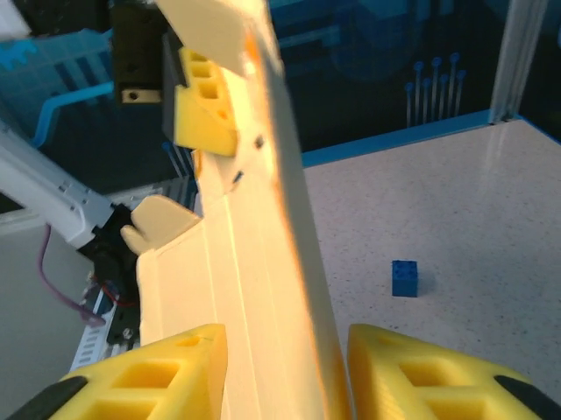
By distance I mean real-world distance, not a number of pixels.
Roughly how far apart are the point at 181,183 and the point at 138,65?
1.975 ft

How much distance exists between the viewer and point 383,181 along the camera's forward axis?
647 millimetres

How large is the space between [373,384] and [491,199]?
588mm

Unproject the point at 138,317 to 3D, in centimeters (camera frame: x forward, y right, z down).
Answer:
(50.7, -21.2, 15.4)

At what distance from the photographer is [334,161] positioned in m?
0.748

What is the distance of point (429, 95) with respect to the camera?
741 millimetres

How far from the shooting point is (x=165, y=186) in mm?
789

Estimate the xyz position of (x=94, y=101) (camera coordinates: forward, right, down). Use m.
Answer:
(0.675, -0.372, -0.222)

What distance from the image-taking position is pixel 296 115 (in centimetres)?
73.8

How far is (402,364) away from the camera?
0.229 ft

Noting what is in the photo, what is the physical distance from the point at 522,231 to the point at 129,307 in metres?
0.598

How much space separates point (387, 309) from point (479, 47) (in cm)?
57.7

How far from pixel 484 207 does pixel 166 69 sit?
21.14 inches

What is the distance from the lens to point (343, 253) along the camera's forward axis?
53.6 centimetres

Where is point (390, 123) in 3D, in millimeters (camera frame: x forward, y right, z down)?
(776, 246, -204)

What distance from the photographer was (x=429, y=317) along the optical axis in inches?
16.95

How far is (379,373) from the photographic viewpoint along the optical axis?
0.066 m

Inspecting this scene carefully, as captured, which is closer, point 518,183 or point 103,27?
point 103,27

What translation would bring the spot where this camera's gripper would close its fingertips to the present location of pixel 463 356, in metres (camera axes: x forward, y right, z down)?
(-0.022, 0.037, -0.005)

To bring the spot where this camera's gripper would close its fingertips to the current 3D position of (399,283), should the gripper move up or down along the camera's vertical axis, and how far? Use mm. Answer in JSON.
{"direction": "down", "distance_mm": 57}

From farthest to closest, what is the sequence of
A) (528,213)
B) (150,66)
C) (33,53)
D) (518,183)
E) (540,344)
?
(33,53) > (518,183) > (528,213) > (540,344) > (150,66)

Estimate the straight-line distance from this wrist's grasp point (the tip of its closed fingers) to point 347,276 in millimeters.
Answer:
424

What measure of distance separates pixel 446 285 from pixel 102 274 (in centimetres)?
47.3

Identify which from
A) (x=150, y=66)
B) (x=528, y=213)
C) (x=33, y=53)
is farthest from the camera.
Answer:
(x=33, y=53)

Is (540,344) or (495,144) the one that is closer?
(540,344)

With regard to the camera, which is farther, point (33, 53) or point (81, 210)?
point (33, 53)

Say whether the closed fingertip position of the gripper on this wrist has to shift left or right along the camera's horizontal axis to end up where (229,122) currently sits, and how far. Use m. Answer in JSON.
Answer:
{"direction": "left", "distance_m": 0.027}
